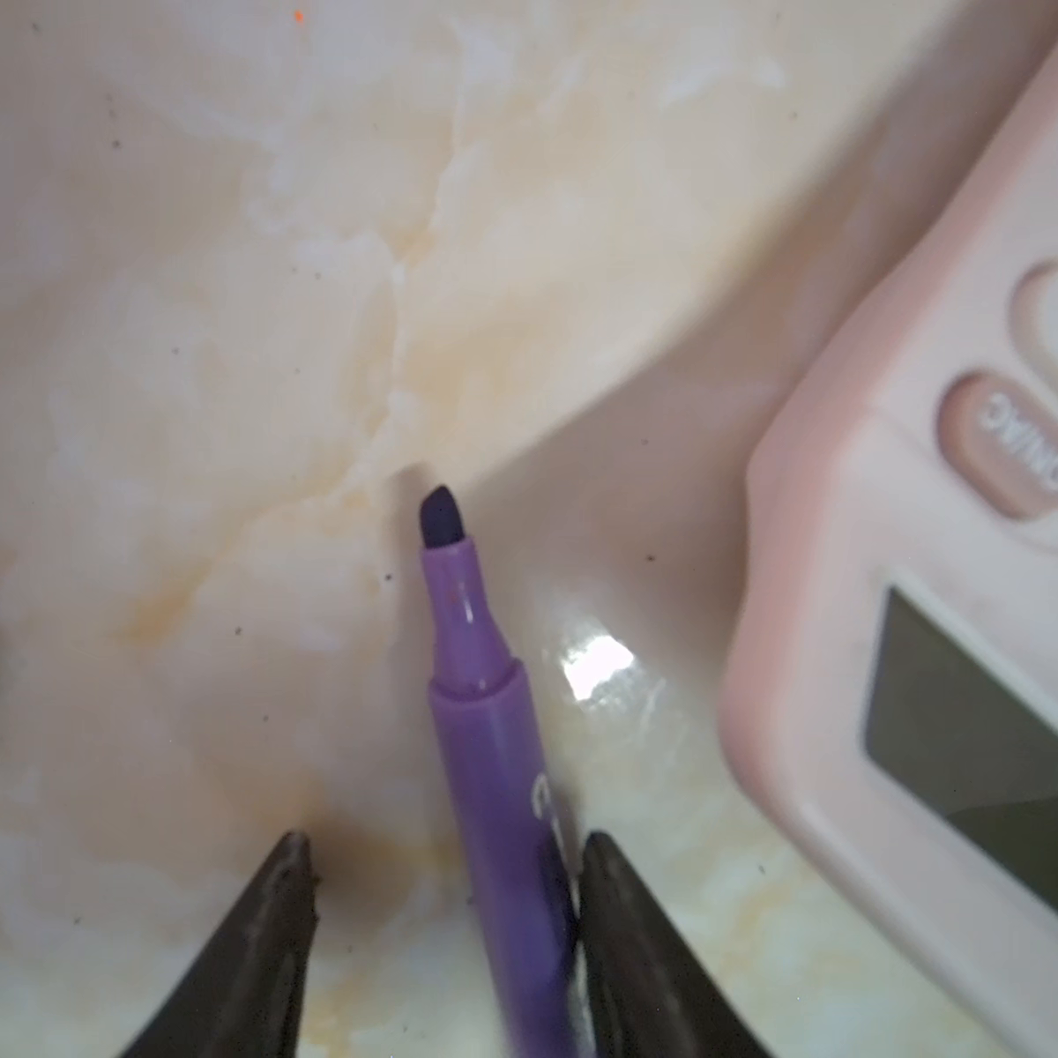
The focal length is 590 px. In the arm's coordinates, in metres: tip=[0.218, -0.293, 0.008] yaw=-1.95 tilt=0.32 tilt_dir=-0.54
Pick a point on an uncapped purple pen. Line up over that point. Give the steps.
Uncapped purple pen: at (479, 733)
Spot straight below the gripper: (436, 847)
Offset right in the image ≈ 0.005 m
Offset up in the image ≈ 0.027 m
Image right, in the arm's axes = (cos(yaw), sin(yaw)) = (cos(-1.95), sin(-1.95)) = (-0.370, -0.929)
Image up, in the arm's axes = (-sin(yaw), cos(yaw)) = (0.929, -0.370)
Move = offset right * image right + offset up * image up = 0.005 * (-0.370, -0.929) + 0.027 * (0.929, -0.370) = (0.023, -0.015) m
Target = tip + move = (0.218, -0.293) + (0.023, -0.015) = (0.241, -0.308) m
Distance to move = sqrt(0.023^2 + (-0.015)^2) = 0.027 m
Already lined up (within 0.02 m)? 0.027 >= 0.02, so no
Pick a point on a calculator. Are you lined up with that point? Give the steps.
Calculator: at (992, 550)
Spot straight below the gripper: (436, 847)
Offset right in the image ≈ 0.063 m
Offset up in the image ≈ 0.052 m
Image right, in the arm's axes = (cos(yaw), sin(yaw)) = (cos(-1.95), sin(-1.95)) = (-0.370, -0.929)
Image up, in the arm's axes = (-sin(yaw), cos(yaw)) = (0.929, -0.370)
Move = offset right * image right + offset up * image up = 0.063 * (-0.370, -0.929) + 0.052 * (0.929, -0.370) = (0.025, -0.078) m
Target = tip + move = (0.218, -0.293) + (0.025, -0.078) = (0.243, -0.371) m
Distance to move = sqrt(0.025^2 + (-0.078)^2) = 0.082 m
Lined up (within 0.02 m)? 0.082 >= 0.02, so no
